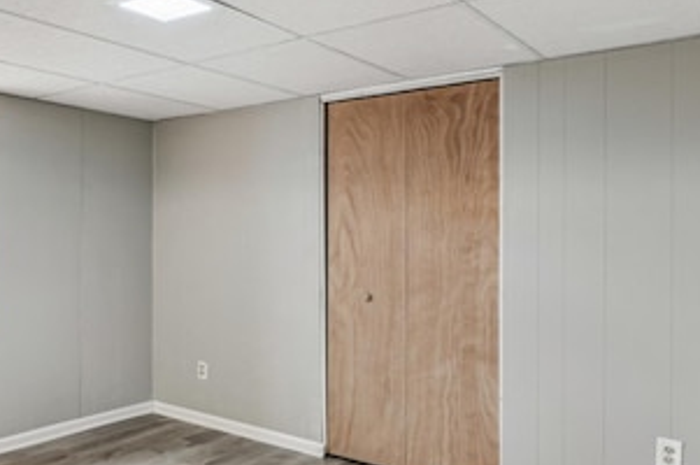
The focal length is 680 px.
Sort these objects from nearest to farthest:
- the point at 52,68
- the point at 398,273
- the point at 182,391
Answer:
the point at 52,68, the point at 398,273, the point at 182,391

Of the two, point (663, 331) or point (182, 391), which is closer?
point (663, 331)

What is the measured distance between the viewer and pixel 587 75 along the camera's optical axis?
361 centimetres

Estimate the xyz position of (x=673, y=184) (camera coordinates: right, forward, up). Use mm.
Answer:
(1385, 3429, 208)

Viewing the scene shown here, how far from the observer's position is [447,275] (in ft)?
13.1

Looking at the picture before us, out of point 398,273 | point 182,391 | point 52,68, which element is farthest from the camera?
point 182,391

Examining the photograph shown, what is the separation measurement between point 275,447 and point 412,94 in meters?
2.36

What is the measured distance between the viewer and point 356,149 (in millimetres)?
4261

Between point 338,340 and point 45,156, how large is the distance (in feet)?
7.37

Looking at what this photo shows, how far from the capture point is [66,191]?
14.3 feet

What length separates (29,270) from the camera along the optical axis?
4.11m

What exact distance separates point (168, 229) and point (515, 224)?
2.50 metres

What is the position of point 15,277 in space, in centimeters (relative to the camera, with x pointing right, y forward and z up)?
(-213, 402, -29)

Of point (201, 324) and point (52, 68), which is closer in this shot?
point (52, 68)

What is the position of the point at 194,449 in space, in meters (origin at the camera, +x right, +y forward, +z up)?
(-1.00, 4.22, -1.39)

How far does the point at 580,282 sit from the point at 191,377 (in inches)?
105

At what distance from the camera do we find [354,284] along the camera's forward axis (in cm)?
427

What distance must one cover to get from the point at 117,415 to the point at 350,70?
2.91 meters

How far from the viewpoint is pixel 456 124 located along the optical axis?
13.0 ft

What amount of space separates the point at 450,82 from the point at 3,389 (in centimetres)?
322

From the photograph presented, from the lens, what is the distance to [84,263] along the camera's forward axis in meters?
4.50

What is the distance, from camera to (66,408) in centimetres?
433

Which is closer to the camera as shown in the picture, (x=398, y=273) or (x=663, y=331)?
(x=663, y=331)
